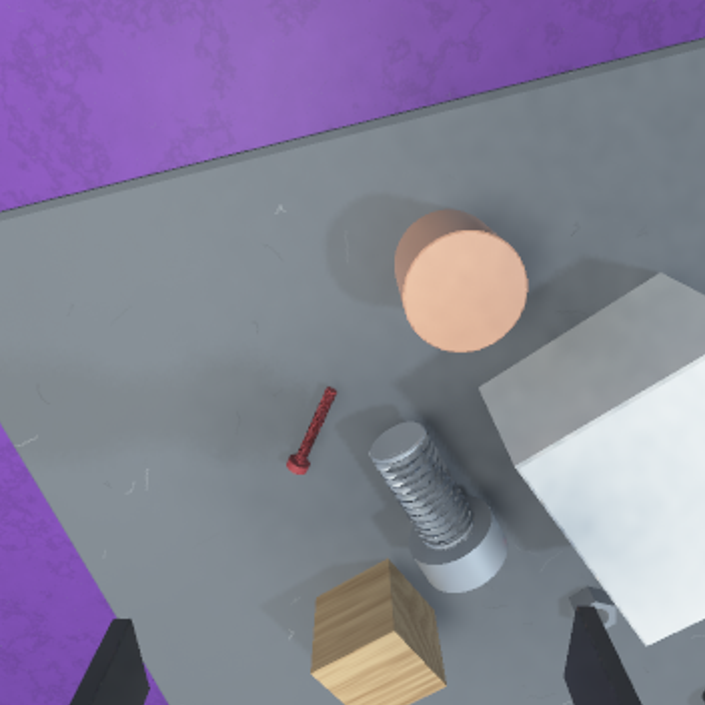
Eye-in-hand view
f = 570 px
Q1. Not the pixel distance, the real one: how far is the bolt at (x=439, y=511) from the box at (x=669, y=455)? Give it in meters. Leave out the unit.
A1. 0.069

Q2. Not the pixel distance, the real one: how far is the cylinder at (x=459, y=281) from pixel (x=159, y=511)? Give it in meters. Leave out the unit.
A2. 0.138

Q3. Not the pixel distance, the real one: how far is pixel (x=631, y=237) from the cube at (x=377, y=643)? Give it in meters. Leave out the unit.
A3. 0.152

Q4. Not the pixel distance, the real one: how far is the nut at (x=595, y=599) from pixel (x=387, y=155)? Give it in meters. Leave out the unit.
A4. 0.181

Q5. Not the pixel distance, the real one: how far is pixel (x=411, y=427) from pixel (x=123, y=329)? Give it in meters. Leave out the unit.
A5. 0.094

